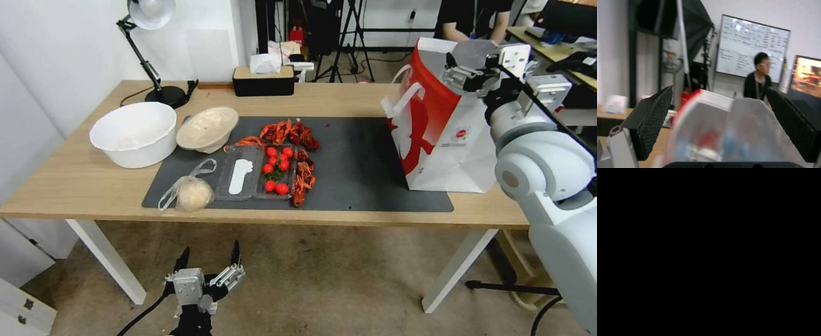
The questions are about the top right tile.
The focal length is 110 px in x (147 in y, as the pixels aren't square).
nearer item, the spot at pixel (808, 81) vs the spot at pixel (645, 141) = The spot at pixel (645, 141)
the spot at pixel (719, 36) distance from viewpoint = 232.5 cm
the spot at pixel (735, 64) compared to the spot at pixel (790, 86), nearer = The spot at pixel (790, 86)
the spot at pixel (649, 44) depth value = 95.4 cm
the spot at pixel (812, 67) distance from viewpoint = 99.4 cm
